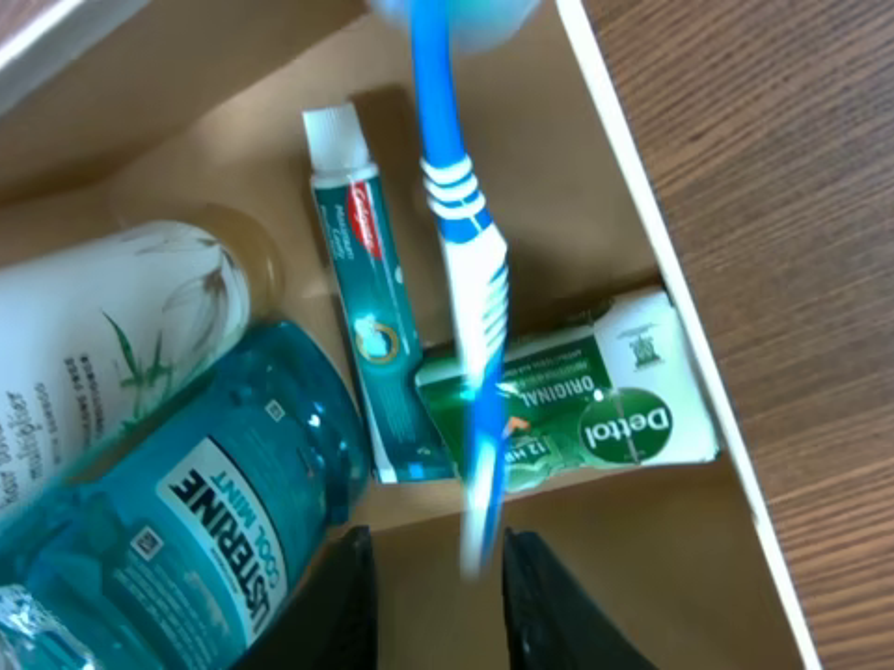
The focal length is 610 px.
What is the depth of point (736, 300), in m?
0.192
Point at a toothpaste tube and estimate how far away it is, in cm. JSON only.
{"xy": [412, 458], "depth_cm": 22.5}
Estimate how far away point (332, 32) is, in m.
0.185
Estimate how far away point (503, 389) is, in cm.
18.8
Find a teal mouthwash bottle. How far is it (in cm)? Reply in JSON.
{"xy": [138, 576], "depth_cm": 13.3}
